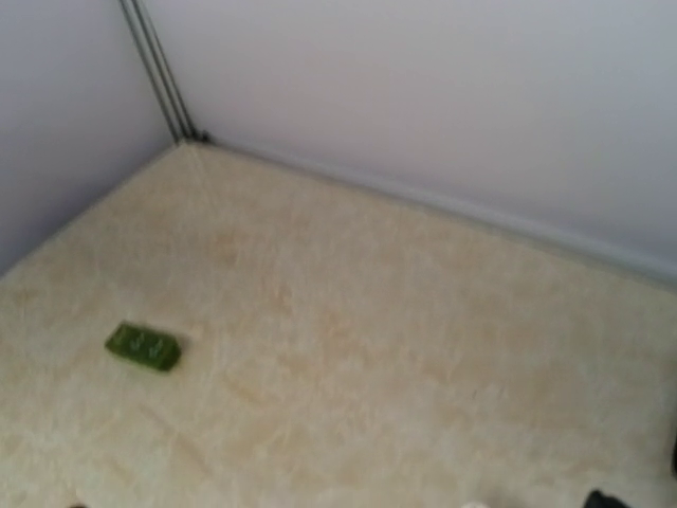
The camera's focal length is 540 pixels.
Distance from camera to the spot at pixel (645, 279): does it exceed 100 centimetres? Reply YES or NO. NO
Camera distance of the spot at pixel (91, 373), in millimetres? Maybe 588 millimetres.
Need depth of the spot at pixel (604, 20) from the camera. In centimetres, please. About 43.2 centimetres from the camera.
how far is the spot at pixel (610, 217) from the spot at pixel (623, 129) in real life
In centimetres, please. About 11.2 centimetres.
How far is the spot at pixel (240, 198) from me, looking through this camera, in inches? Estimated at 31.2 inches.
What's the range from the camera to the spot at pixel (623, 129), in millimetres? Approximately 488 millimetres.
